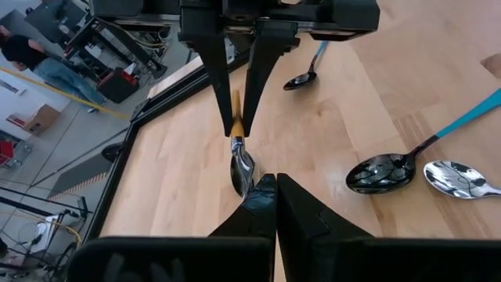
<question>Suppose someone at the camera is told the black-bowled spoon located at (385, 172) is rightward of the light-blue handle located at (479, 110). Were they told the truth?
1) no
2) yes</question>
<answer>1)</answer>
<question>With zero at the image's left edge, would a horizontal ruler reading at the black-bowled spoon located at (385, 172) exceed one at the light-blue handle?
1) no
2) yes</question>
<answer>1)</answer>
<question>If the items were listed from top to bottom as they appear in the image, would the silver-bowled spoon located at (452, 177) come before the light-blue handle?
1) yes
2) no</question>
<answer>2)</answer>
